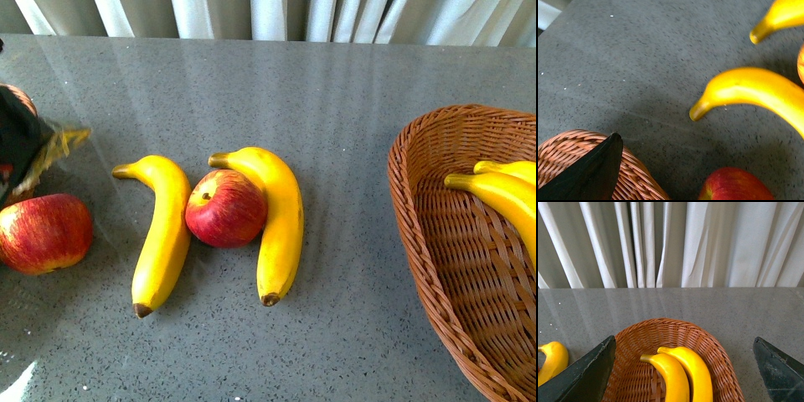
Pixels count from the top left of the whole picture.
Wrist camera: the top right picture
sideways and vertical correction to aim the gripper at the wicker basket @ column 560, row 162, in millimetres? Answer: 173 mm left, 148 mm down
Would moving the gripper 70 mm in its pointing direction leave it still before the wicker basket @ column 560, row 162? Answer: yes
